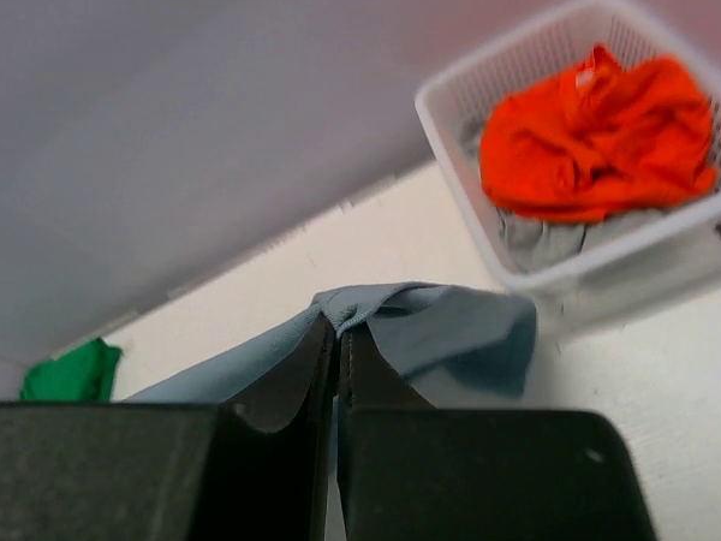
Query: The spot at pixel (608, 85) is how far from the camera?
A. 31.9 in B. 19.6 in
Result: B
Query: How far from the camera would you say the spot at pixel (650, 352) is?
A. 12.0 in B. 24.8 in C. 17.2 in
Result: C
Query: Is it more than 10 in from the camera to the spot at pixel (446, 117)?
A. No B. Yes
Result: B
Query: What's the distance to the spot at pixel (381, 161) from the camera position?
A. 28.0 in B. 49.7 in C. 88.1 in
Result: A
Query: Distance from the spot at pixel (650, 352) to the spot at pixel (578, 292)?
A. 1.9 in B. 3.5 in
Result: B
